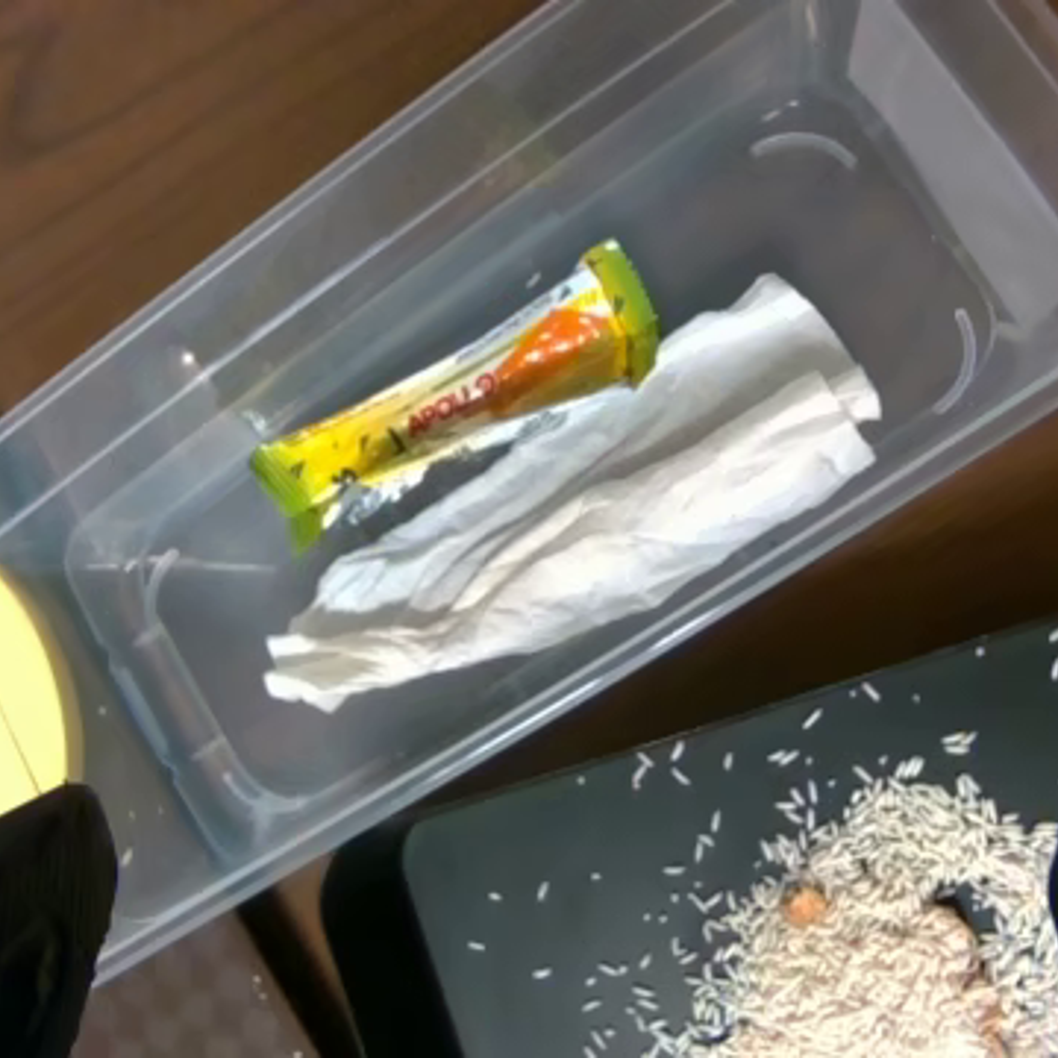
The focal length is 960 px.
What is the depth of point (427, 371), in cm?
29.4
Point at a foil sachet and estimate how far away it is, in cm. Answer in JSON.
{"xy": [462, 398], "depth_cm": 29.2}
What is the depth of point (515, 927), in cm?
31.3
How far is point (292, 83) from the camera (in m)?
0.340
